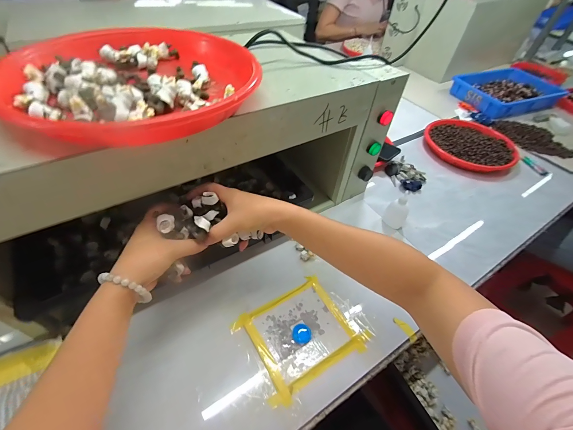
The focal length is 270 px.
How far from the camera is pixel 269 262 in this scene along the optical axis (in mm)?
495

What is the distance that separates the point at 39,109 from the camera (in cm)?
27.1

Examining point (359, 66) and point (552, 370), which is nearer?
point (552, 370)

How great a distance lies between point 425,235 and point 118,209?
2.075 ft

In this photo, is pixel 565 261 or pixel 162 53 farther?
pixel 565 261

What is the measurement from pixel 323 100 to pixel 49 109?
32.9cm

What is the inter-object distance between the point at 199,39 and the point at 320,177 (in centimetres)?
36.2

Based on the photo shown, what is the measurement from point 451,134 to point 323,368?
808mm

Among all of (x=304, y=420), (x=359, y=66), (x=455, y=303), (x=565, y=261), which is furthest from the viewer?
(x=565, y=261)

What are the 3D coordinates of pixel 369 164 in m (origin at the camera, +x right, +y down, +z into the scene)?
(0.183, -0.112, 0.600)

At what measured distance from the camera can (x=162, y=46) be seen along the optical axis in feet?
1.352

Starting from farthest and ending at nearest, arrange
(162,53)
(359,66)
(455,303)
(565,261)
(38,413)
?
(565,261) → (359,66) → (162,53) → (455,303) → (38,413)

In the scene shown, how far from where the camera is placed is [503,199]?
690 millimetres

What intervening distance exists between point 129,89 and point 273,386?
42.2 cm

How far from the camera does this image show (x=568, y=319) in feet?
3.877

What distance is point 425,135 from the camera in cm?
83.0

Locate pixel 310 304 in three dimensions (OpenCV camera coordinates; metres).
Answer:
(0.041, 0.154, 0.466)

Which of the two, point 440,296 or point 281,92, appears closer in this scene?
point 440,296

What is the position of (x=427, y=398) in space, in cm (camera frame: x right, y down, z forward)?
(30.0, 39.0, 57.8)

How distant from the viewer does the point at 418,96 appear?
4.070ft

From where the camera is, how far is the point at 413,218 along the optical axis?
618 mm

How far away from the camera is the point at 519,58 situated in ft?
4.512

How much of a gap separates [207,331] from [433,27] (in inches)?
54.09
